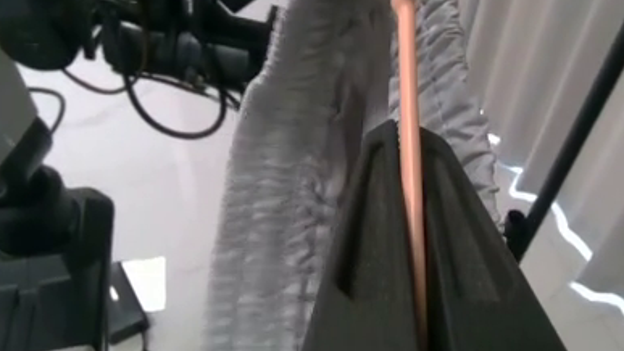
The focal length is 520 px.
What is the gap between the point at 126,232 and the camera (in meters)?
1.51

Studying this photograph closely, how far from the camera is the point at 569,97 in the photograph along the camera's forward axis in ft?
4.65

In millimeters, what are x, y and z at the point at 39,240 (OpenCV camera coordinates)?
(-282, 67, 570)

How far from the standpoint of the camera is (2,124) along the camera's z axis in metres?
0.48

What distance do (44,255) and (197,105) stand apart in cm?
138.8

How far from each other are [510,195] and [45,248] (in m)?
1.44

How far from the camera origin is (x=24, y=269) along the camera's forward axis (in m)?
0.57

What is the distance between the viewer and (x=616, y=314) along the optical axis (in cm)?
138.7

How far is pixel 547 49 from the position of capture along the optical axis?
1.45 metres

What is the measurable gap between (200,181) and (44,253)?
1.08 m

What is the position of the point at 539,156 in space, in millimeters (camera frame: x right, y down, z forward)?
(719, -59, 1584)

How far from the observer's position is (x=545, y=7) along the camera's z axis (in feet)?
4.71

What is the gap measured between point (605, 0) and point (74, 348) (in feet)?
4.40

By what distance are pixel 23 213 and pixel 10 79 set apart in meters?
0.14

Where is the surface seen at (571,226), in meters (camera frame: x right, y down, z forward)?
(0.824, 0.161, 1.586)

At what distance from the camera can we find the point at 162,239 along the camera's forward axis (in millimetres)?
1500

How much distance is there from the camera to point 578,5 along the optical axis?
1.34 meters
